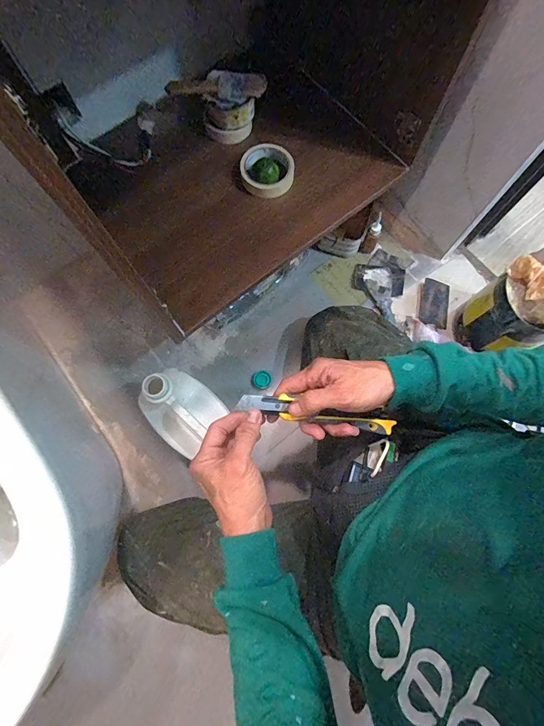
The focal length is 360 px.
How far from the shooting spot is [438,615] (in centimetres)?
30.4

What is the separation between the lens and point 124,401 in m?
0.817

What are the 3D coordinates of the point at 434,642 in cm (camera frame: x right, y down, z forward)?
(13.3, 22.8, 29.4)

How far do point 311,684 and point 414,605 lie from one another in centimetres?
11.3

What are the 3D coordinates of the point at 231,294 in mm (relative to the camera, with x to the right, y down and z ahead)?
(-93, -158, 832)

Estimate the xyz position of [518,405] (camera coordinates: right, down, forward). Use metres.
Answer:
(0.255, 0.044, 0.373)

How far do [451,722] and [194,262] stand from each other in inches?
30.89

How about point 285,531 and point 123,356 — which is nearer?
point 285,531

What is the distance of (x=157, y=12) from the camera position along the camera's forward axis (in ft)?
1.904

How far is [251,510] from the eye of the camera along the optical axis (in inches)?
13.45

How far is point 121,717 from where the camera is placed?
0.680 meters

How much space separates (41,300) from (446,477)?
925 mm

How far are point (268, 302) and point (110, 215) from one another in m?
0.383

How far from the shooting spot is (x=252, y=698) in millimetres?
291

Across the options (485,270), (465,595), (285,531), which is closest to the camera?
(465,595)

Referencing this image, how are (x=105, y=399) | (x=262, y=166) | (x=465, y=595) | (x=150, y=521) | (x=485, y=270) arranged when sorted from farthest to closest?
1. (x=485, y=270)
2. (x=105, y=399)
3. (x=262, y=166)
4. (x=150, y=521)
5. (x=465, y=595)

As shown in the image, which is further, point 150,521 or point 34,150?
point 34,150

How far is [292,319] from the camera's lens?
86.1 cm

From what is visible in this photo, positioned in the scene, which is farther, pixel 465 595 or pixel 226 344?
pixel 226 344

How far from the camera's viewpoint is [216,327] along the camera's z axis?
0.846 metres

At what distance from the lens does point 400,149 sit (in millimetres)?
665

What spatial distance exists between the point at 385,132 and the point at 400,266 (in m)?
0.335

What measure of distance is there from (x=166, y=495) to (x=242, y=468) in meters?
0.500
